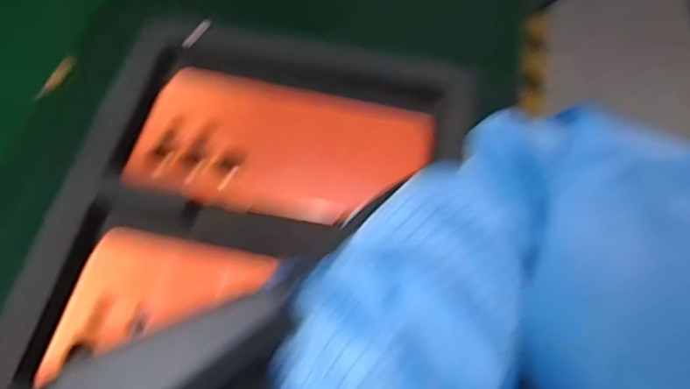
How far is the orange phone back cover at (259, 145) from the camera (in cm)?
32.0
